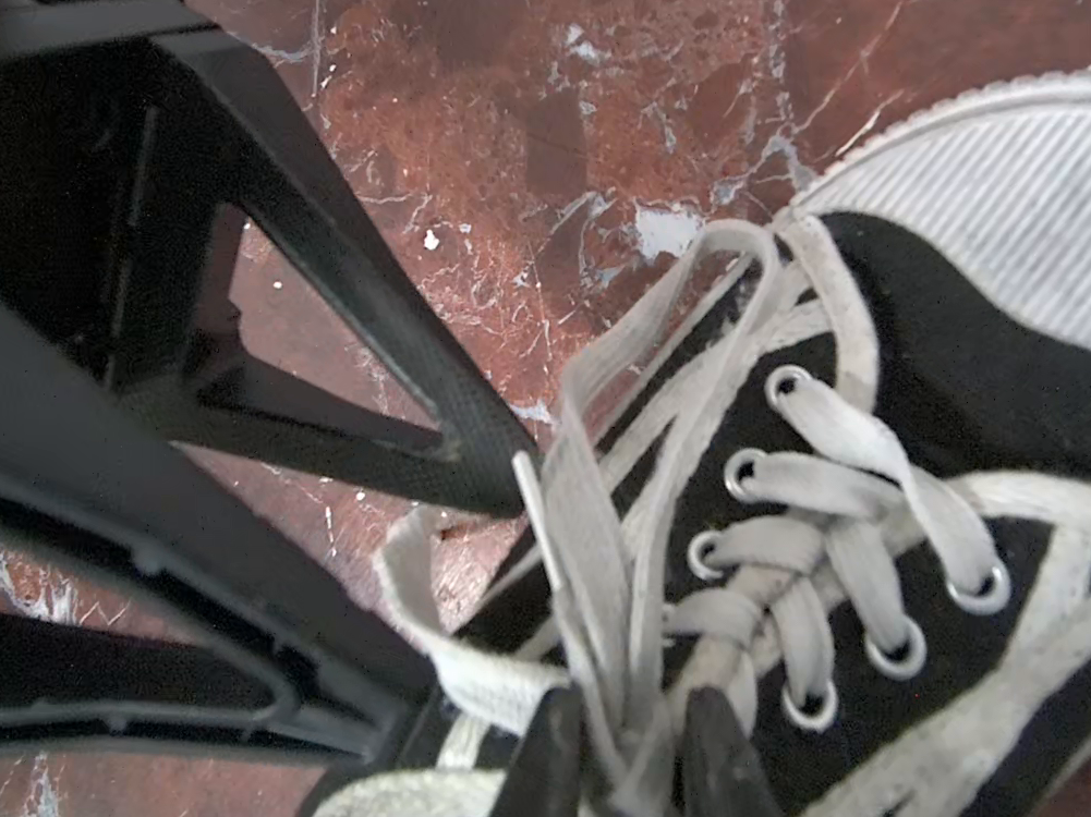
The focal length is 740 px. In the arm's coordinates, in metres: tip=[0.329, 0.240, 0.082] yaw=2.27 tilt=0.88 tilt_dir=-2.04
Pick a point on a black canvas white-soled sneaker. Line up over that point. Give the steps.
Black canvas white-soled sneaker: at (922, 473)
Spot straight below the gripper: (615, 720)
Offset right in the picture ≈ 0.039 m
Offset up in the picture ≈ 0.029 m
Picture right, in the arm's axes = (cos(yaw), sin(yaw)) = (cos(2.27), sin(2.27)) = (-0.644, 0.765)
Picture up, in the arm's axes = (-sin(yaw), cos(yaw)) = (-0.765, -0.644)
Move = offset right × picture right + offset up × picture up = 0.039 × (-0.644, 0.765) + 0.029 × (-0.765, -0.644) = (-0.047, 0.011) m
Target = tip + move = (0.329, 0.240) + (-0.047, 0.011) = (0.282, 0.251) m
Length of the move = √((-0.047)² + 0.011²) = 0.048 m
Already lined up (within 0.02 m)? 0.048 ≥ 0.02, so no
